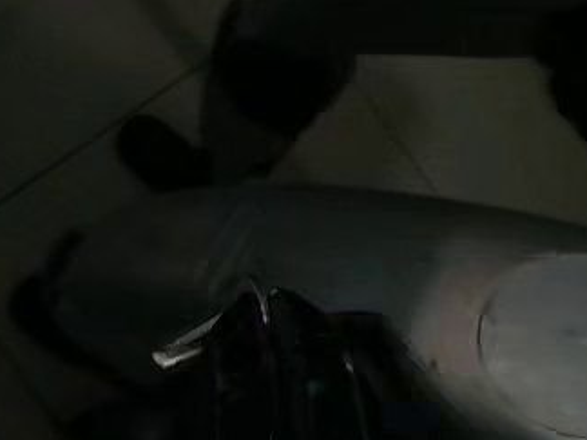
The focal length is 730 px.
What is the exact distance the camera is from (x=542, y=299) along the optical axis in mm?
207

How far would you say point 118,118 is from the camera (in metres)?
0.825

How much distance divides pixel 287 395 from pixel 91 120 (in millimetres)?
774

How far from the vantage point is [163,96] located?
857 millimetres

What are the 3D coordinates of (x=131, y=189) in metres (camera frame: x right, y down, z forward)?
(-0.187, -0.035, 0.815)

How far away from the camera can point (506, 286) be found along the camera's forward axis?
211 millimetres

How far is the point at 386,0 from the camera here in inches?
15.06

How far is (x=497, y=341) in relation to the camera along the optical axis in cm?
20.6

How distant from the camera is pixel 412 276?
0.228 meters

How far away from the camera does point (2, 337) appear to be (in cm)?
71.7

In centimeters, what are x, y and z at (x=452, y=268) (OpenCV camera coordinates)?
(4.7, 1.5, 22.2)

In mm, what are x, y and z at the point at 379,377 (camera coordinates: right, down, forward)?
(12, 23, 105)

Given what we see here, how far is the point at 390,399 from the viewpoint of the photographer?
0.090 metres
